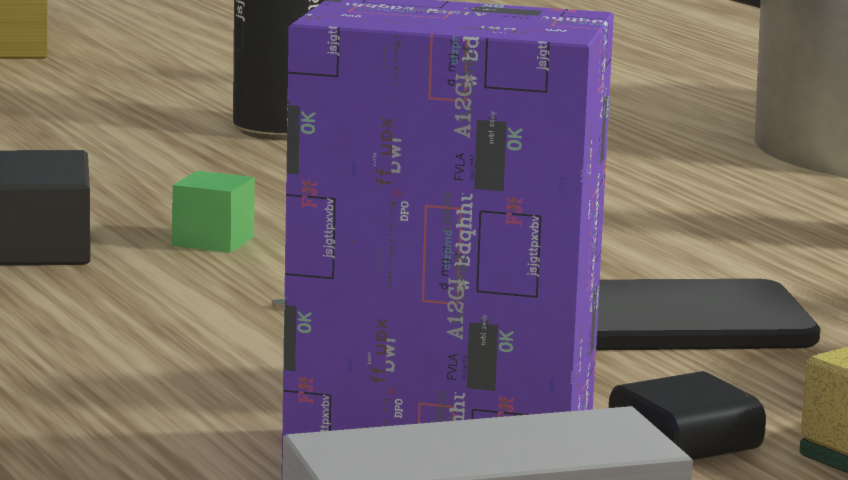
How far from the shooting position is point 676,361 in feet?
3.189

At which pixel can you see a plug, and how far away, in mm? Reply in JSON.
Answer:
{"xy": [697, 412], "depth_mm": 859}

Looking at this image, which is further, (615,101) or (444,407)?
(615,101)

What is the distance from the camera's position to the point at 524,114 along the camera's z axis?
2.542ft

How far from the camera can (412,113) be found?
0.782 metres

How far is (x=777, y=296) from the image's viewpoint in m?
1.034

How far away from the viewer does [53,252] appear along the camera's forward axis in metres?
1.070

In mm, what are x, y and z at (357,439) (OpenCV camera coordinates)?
(-19, 58, 706)

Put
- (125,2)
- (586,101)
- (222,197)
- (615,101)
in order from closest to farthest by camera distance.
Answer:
(586,101)
(222,197)
(615,101)
(125,2)

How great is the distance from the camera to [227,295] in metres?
1.038

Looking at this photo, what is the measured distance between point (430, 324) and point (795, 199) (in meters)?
0.466

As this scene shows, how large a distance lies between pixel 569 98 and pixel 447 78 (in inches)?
1.58

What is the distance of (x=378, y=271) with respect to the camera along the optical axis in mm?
799

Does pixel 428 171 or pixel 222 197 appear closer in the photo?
pixel 428 171

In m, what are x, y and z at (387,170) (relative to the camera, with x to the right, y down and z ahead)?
(-0.012, -0.023, 0.789)

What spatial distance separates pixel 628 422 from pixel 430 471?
0.246ft

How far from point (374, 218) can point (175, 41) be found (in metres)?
0.791

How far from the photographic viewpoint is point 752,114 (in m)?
1.410
